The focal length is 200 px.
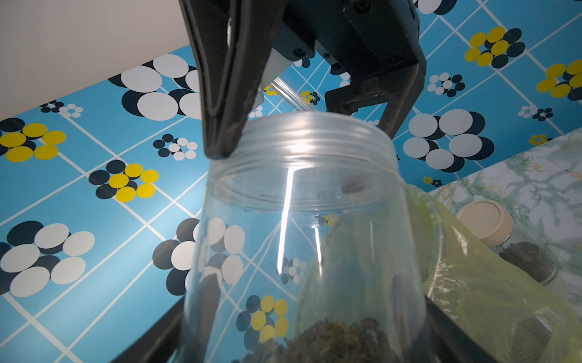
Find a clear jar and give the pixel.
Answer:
(299, 204)

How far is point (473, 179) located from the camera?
1.891 feet

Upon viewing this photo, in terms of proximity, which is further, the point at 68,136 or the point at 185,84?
the point at 185,84

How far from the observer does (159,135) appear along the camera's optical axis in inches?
20.37

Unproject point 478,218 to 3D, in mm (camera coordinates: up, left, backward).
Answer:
(-76, -301, -346)

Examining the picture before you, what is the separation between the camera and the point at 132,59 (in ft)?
1.832

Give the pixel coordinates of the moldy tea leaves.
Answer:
(330, 339)

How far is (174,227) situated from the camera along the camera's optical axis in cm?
44.8

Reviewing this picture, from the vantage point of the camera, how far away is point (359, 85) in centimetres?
13.8

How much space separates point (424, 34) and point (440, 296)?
22.05 inches

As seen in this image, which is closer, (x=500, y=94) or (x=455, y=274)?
(x=455, y=274)

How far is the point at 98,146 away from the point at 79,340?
342 millimetres

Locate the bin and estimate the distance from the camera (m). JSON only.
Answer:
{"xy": [467, 272], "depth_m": 0.167}

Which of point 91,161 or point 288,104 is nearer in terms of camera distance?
point 91,161

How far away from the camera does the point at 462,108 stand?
1.826 ft

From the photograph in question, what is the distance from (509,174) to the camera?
49.4 centimetres

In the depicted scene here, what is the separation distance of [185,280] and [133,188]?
220 millimetres

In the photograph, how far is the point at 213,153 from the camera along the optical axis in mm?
62

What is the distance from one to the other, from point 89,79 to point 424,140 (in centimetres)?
93.8

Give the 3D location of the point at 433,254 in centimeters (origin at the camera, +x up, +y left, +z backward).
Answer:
(-7.3, -12.3, -18.9)
